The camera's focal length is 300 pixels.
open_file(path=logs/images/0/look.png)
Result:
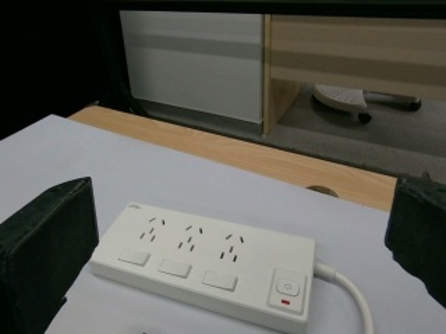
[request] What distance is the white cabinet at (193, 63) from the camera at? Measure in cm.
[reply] 160.6
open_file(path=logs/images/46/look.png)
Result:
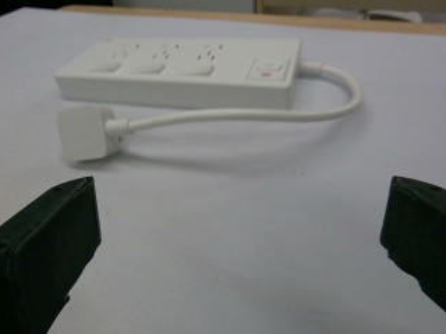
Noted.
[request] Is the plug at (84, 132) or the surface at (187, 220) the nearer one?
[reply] surface at (187, 220)
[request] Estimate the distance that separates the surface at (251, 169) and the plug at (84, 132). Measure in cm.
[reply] 11.1
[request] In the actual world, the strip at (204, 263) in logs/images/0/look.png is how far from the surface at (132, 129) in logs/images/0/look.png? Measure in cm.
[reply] 37.9
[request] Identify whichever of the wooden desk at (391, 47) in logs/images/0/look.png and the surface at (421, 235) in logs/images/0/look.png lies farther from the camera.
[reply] wooden desk at (391, 47) in logs/images/0/look.png
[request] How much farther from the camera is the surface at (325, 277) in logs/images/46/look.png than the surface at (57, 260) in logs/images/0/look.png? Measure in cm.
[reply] 6.3
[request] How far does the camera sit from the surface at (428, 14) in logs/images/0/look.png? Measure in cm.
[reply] 78.8
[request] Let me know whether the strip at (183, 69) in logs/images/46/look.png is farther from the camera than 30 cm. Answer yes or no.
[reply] No.
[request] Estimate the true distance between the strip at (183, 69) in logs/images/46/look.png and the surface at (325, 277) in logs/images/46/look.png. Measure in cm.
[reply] 18.7
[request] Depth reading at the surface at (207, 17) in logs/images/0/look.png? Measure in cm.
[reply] 143.7
